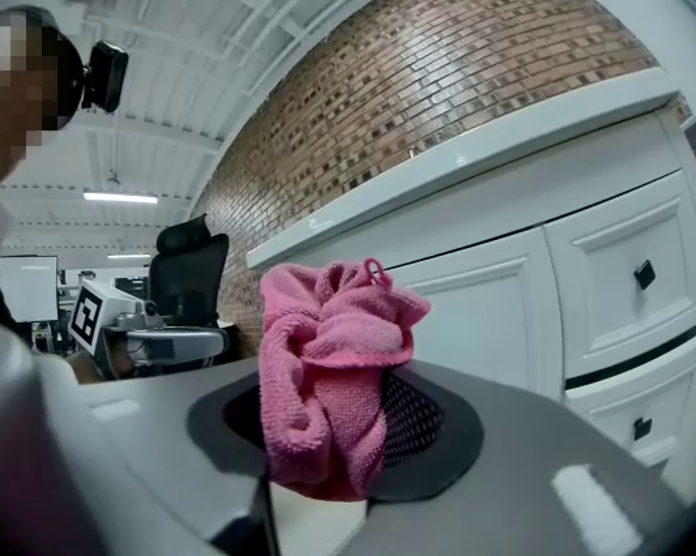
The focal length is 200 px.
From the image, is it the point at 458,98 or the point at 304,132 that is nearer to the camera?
the point at 458,98

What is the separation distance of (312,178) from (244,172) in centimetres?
97.4

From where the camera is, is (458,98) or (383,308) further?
(458,98)

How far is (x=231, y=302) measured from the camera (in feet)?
6.066

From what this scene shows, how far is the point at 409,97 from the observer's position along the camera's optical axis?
652mm

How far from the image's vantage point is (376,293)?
95 millimetres

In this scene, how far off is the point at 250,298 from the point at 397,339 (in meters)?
1.740

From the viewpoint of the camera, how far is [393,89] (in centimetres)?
68.2

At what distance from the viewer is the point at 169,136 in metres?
1.454

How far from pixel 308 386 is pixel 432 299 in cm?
27.0

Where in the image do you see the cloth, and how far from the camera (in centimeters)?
(327, 370), 8.3 centimeters

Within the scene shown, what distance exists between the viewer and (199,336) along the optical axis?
16.6cm

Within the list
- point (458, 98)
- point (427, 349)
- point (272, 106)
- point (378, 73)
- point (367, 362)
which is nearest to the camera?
point (367, 362)

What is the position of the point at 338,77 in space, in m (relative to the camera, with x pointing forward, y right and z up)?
(0.834, -0.039, 1.196)

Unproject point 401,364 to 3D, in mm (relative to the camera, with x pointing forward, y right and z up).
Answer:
(92, 26, -42)

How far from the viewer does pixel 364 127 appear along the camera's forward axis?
80.2 centimetres

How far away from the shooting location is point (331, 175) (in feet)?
3.140

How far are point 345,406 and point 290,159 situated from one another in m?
1.398
